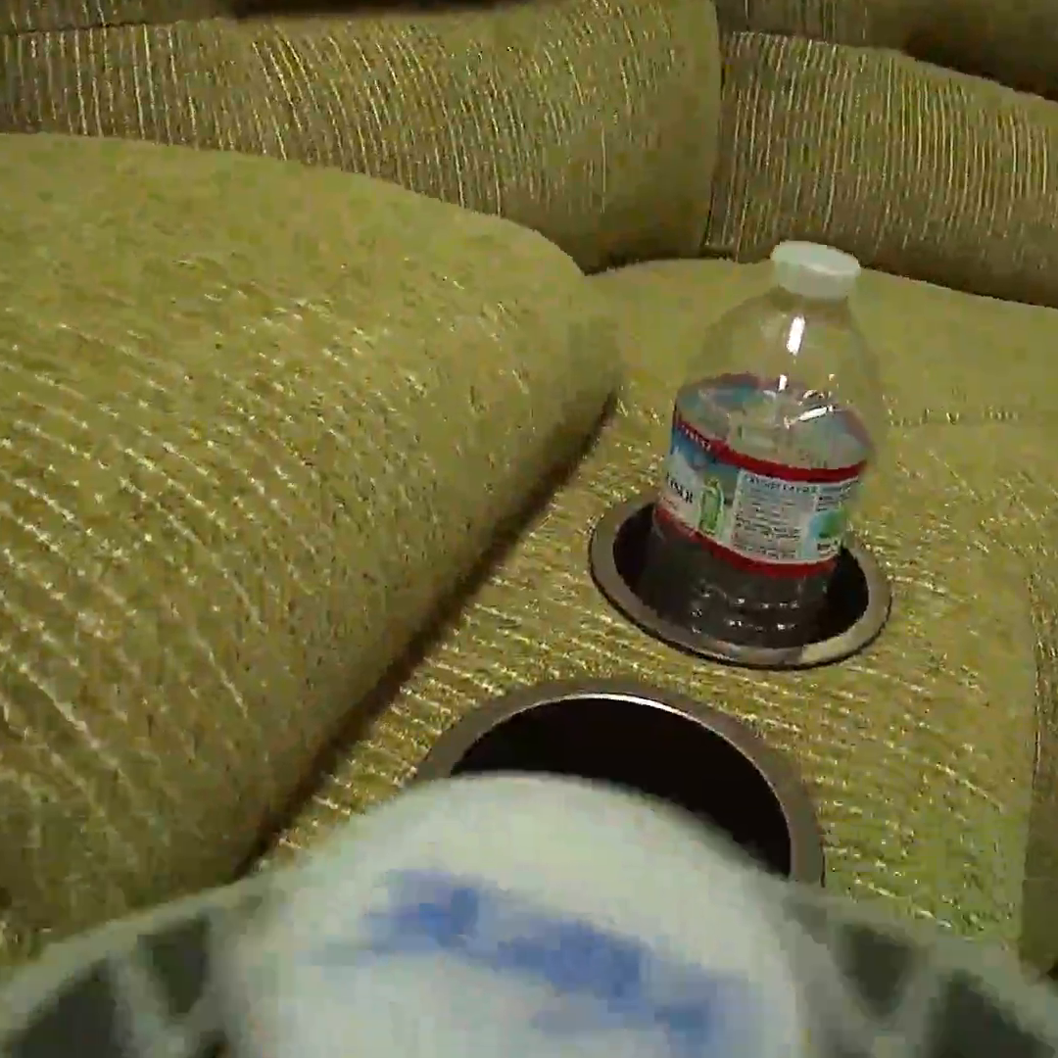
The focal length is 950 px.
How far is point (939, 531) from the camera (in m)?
0.376
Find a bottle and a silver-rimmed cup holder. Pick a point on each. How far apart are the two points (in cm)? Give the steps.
Bottle: at (775, 435), depth ≈ 28.5 cm
Silver-rimmed cup holder: at (662, 745), depth ≈ 28.4 cm
Gap across the image ≈ 10.0 cm
Depth gap = 28.5 - 28.4 = 0.1 cm
Distance = √(gap across the image² + depth gap²) = √(10.0² + 0.1²) = 10.0 cm
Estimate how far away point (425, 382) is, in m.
0.276
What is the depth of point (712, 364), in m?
0.297
